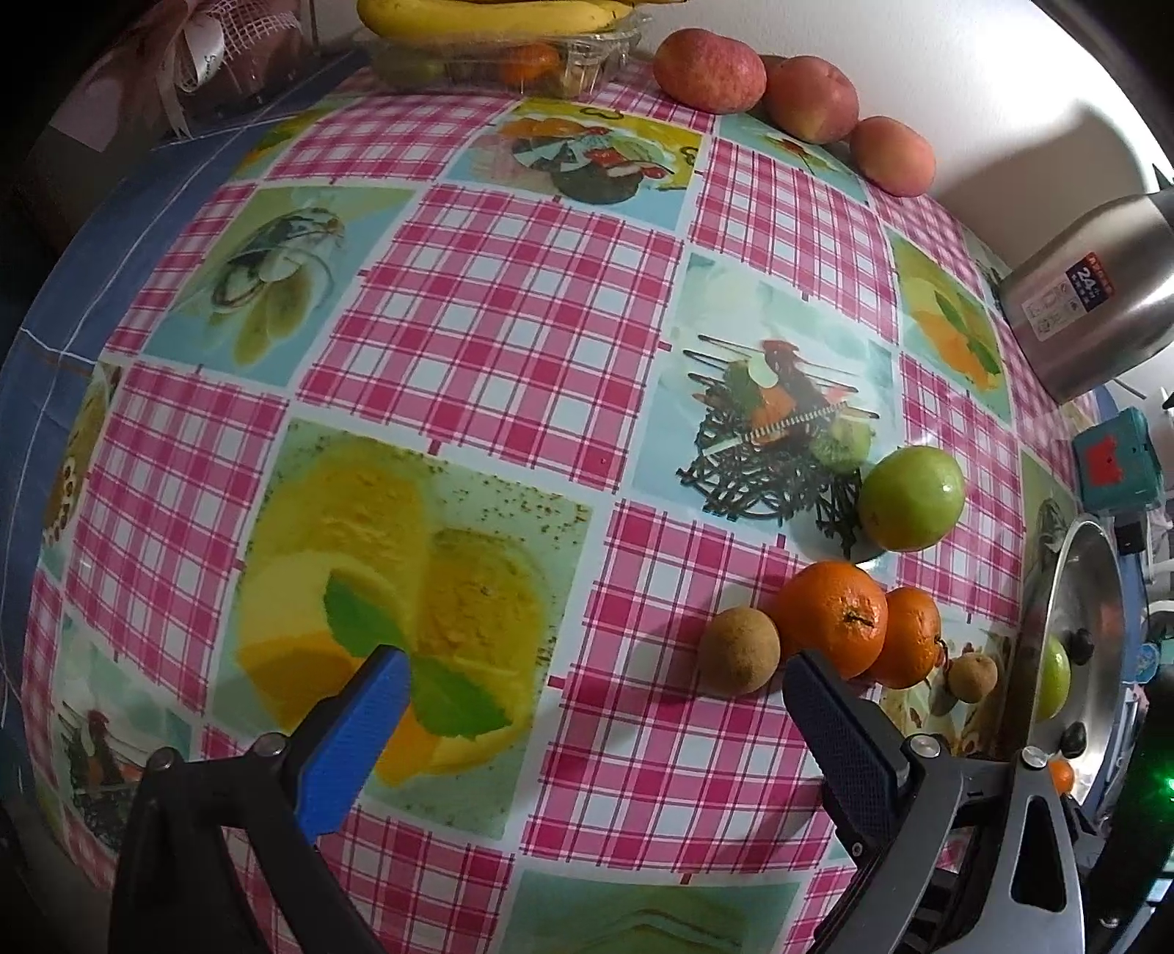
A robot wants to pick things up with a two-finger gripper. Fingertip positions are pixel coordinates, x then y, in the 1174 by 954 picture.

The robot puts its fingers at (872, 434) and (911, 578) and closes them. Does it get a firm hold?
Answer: Yes

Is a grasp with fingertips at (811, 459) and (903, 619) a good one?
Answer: No

